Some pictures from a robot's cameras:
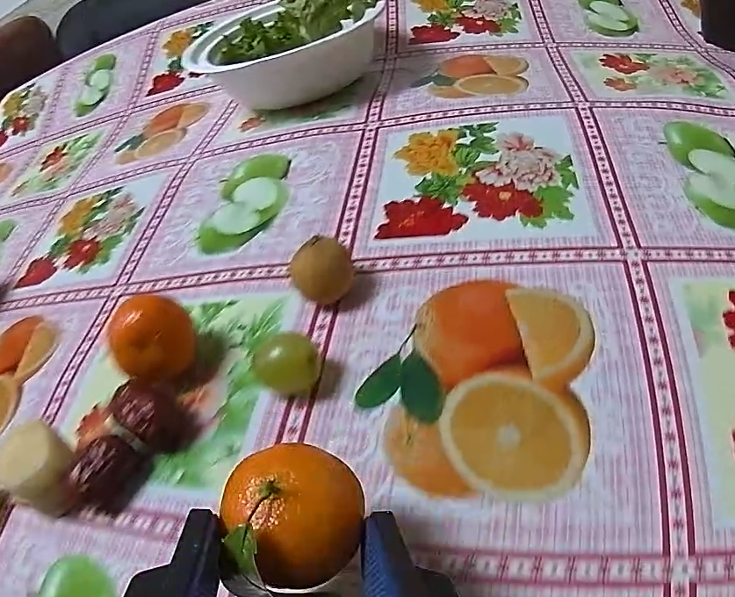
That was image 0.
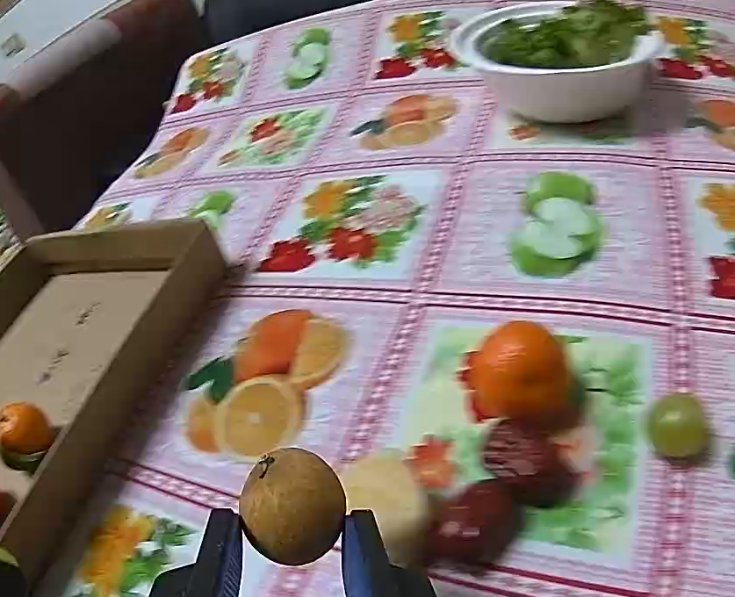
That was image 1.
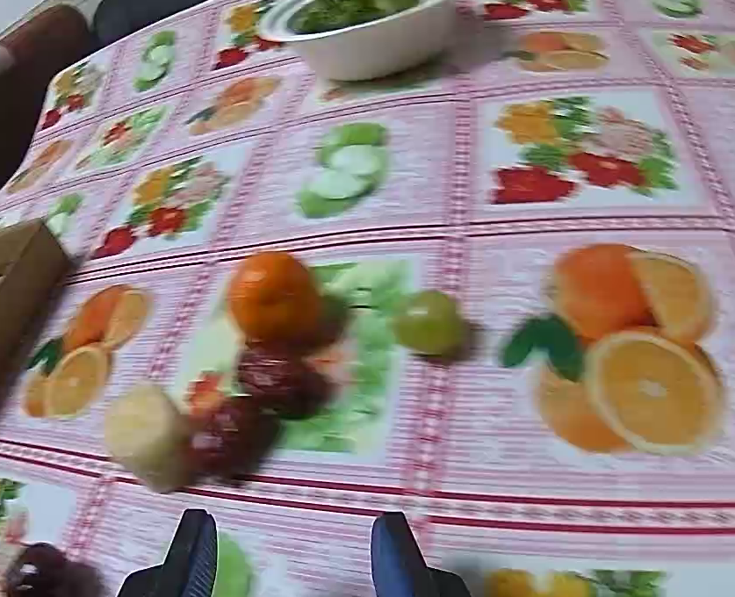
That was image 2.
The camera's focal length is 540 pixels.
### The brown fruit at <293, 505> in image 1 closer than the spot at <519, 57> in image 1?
Yep.

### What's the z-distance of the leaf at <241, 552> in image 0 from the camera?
The distance from the camera to the leaf at <241, 552> in image 0 comes out to 102 mm.

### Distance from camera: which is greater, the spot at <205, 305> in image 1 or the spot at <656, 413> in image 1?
In terms of distance to the camera, between the spot at <205, 305> in image 1 and the spot at <656, 413> in image 1 the larger belongs to the spot at <205, 305> in image 1.

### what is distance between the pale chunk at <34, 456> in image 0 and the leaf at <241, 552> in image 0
The 3D distance between the pale chunk at <34, 456> in image 0 and the leaf at <241, 552> in image 0 comes to 111 mm.

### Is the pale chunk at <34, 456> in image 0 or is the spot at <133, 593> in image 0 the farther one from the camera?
For the pale chunk at <34, 456> in image 0 versus the spot at <133, 593> in image 0, the deeper object is the pale chunk at <34, 456> in image 0.

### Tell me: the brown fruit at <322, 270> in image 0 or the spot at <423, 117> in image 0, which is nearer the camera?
Between the brown fruit at <322, 270> in image 0 and the spot at <423, 117> in image 0, the one closer to the camera is the brown fruit at <322, 270> in image 0.

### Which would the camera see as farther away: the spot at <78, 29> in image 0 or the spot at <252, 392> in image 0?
Between the spot at <78, 29> in image 0 and the spot at <252, 392> in image 0, the one lying at greater depth is the spot at <78, 29> in image 0.

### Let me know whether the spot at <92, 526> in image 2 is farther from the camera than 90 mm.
Yep.

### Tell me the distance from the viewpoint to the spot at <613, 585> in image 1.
The z-distance from the camera to the spot at <613, 585> in image 1 is 138 mm.

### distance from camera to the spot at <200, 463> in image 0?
The distance from the camera to the spot at <200, 463> in image 0 comes out to 175 mm.

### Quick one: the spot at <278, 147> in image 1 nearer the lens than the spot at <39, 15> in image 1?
Yep.

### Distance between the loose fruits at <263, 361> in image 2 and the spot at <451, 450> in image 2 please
As the crow flies, the loose fruits at <263, 361> in image 2 to the spot at <451, 450> in image 2 is 71 mm.

